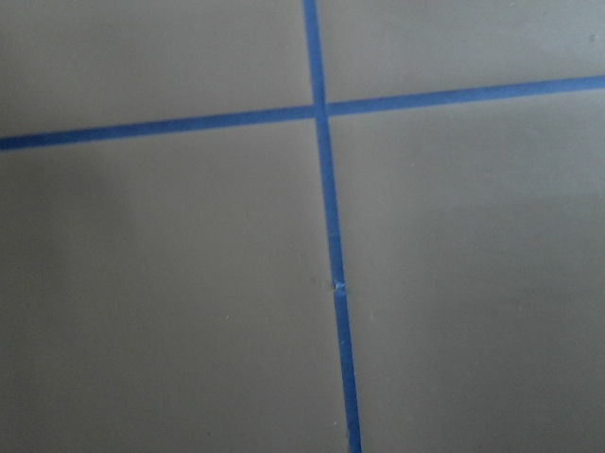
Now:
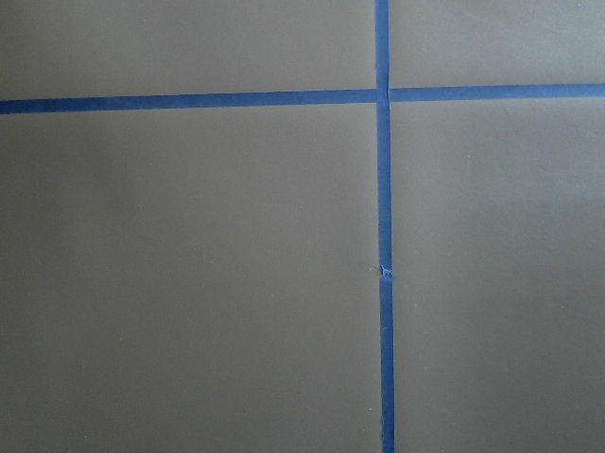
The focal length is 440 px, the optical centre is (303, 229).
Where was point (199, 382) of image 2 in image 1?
[163, 409]
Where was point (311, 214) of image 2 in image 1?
[259, 234]
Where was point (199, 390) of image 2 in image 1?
[163, 417]
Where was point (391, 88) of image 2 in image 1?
[329, 102]
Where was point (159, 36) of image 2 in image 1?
[93, 69]
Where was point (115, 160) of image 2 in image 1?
[60, 196]
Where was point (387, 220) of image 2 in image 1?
[335, 234]
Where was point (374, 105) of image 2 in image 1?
[313, 120]
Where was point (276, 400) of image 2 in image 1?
[240, 422]
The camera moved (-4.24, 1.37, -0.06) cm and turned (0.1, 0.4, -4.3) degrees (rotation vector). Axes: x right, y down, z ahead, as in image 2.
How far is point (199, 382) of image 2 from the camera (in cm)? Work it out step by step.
Same point in image 1: (163, 409)
Lens distortion: small
With the camera's turn undone = (163, 409) rotated by (-0.1, -0.4, 4.3) degrees = (146, 399)
Disparity in x = 146 - 199 = -53 px
Pixels from centre = 146 - 303 = -157 px
Depth = (focal length * move right - pixels from centre * move ahead) / disparity = (440 * (-4.24) - (-157) * (-0.06)) / (-53) = (-1865.6 - 9.42) / (-53) = -1875.02 / (-53) = 35.4 cm
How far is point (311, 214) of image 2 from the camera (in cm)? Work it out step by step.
Same point in image 1: (259, 234)
Lens distortion: small
With the camera's turn undone = (259, 234) rotated by (-0.1, -0.4, 4.3) degrees = (256, 231)
Disparity in x = 256 - 311 = -55 px
Pixels from centre = 256 - 303 = -47 px
Depth = (focal length * move right - pixels from centre * move ahead) / disparity = (440 * (-4.24) - (-47) * (-0.06)) / (-55) = (-1865.6 - 2.82) / (-55) = -1868.42 / (-55) = 34.0 cm
